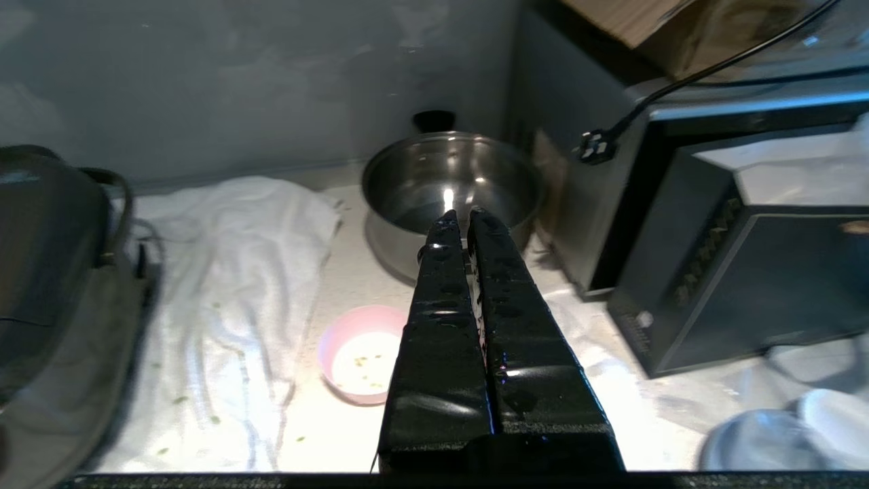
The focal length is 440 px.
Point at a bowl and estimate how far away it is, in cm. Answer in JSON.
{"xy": [360, 340], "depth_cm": 51.3}
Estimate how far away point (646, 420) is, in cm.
45.7
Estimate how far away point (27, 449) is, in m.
0.340
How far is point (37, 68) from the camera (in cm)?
58.6
